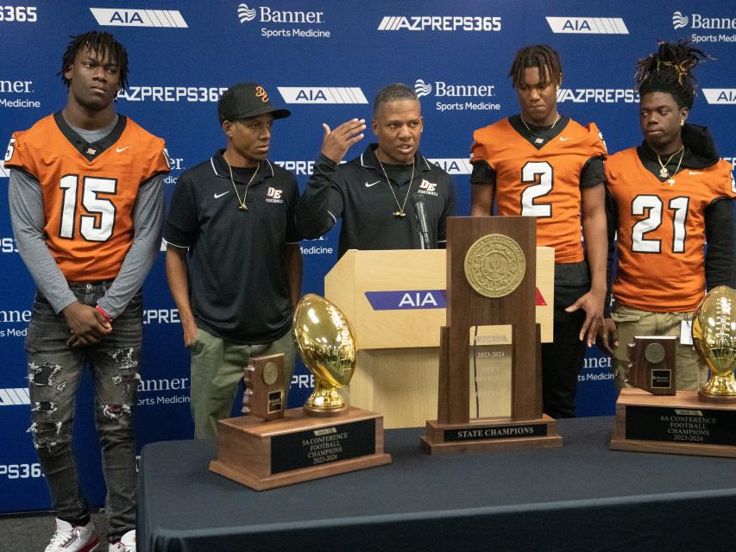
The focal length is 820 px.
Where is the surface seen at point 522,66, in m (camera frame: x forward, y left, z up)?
(2.55, -0.48, 0.65)

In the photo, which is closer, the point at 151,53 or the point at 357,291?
the point at 357,291

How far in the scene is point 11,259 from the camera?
3040 millimetres

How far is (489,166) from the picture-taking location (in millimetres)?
2611

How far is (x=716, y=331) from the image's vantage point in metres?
1.52

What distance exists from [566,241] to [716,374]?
1.05 m

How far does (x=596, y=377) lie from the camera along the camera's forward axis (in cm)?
356

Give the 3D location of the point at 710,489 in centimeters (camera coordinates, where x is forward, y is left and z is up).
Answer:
(129, -53, -33)

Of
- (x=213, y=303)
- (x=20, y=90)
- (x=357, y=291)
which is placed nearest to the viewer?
(x=357, y=291)

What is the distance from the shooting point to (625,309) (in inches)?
107

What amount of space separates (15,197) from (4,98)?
0.77 m

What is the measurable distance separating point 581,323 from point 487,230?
121cm

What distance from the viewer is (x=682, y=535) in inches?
49.7

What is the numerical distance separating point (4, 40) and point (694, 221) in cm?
247

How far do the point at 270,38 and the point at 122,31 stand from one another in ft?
1.81

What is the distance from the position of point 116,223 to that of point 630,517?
1.73 metres

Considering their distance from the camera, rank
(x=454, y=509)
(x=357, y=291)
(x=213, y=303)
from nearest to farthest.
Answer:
(x=454, y=509) < (x=357, y=291) < (x=213, y=303)

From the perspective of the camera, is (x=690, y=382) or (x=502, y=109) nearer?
(x=690, y=382)

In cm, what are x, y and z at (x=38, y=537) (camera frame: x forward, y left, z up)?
(286, 115, -91)

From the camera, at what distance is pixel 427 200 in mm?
2477

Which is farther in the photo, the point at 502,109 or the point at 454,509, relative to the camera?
the point at 502,109

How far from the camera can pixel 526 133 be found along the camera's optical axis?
2.60 metres

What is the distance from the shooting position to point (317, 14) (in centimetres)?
320
